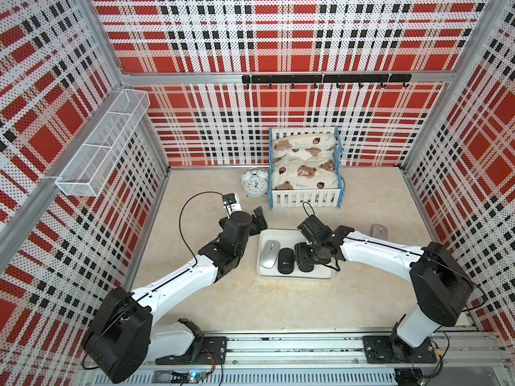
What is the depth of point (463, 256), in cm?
90.7
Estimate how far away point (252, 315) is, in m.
0.822
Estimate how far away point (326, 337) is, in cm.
78.0
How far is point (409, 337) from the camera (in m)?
0.616
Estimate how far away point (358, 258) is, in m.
0.595
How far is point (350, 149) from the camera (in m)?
1.214
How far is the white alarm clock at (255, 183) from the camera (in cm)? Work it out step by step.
Edges: (242, 183), (268, 183)
Real span ≈ 11.0 cm
Span in the image = 268 - 242 = 26 px
Focal length ≈ 250 px
Depth = focal length × real span / span in the image = 250 × 11.0 / 26 = 105.8 cm
